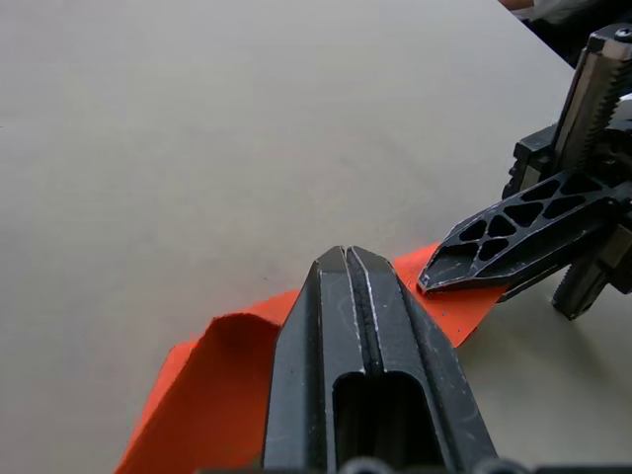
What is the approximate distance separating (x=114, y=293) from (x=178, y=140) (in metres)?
0.07

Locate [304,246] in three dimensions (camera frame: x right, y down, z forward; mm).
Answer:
(-5, 4, 157)

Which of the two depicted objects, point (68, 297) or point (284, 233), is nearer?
point (68, 297)

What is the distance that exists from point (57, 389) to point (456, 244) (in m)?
0.13

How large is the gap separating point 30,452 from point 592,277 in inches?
7.85

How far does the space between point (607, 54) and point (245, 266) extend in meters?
0.14

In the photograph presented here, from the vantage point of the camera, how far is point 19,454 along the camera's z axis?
0.286ft

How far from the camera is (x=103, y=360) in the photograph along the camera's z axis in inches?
4.10

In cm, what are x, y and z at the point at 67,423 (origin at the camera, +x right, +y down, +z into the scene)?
(-6.0, 4.6, 9.3)

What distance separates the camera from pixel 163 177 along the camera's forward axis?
14.8 cm

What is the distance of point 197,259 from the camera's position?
0.442 ft

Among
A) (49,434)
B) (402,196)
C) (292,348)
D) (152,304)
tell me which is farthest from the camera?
(402,196)

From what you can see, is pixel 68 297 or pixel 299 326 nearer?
pixel 299 326

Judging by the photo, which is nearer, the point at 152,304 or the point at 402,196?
the point at 152,304

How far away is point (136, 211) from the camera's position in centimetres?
13.5

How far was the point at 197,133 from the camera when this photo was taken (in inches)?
6.62

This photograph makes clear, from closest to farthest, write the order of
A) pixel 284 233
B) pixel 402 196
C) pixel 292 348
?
pixel 292 348 < pixel 284 233 < pixel 402 196

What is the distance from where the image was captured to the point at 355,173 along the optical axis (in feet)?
0.66

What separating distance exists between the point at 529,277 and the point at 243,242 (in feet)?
0.35

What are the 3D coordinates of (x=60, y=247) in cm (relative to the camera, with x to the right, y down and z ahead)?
(-7.8, 0.4, 11.7)

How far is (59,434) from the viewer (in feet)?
0.30

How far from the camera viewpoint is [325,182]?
186 mm

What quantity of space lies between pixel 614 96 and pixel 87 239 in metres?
0.18
